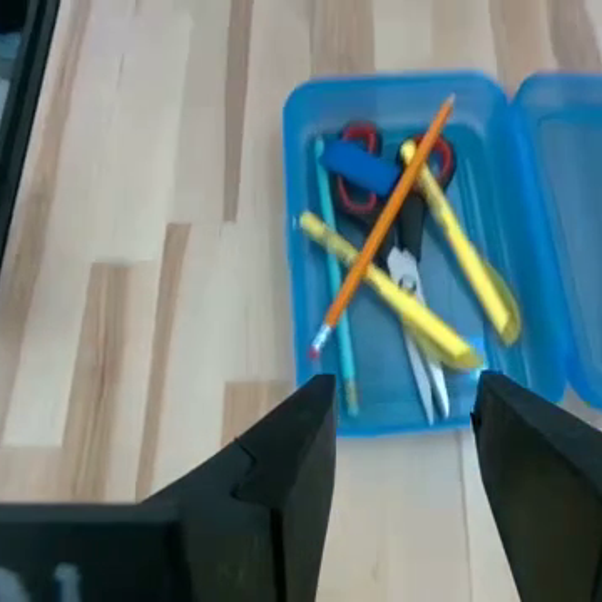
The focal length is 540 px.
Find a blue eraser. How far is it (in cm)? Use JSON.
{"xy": [353, 164], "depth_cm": 33.8}
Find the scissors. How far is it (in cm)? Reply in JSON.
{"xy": [390, 251], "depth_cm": 32.8}
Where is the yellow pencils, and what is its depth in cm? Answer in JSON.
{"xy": [477, 266], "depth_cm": 32.1}
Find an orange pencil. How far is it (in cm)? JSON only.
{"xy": [387, 213], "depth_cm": 32.6}
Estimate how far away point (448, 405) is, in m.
0.304
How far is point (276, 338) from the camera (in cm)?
31.8
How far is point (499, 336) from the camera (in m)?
0.319
